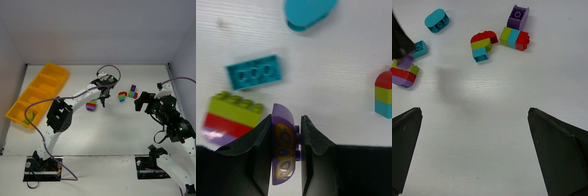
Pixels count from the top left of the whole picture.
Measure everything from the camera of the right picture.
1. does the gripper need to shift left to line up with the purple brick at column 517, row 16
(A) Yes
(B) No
(B)
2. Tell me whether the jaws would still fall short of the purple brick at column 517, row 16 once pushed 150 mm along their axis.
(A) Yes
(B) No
(A)
